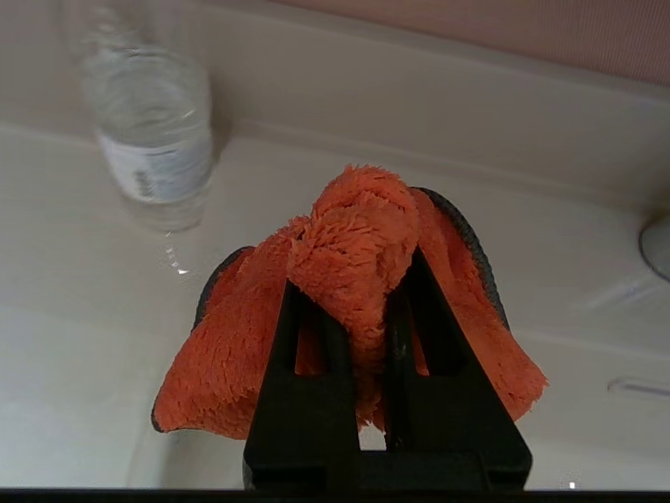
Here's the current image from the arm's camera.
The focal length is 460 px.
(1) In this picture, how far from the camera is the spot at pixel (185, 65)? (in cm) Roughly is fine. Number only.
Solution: 25
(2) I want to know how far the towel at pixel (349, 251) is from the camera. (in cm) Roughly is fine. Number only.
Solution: 9
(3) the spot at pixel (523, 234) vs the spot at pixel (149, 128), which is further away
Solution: spot at pixel (523, 234)
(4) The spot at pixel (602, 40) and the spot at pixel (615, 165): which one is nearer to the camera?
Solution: spot at pixel (602, 40)
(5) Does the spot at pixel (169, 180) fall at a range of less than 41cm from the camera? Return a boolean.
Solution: True
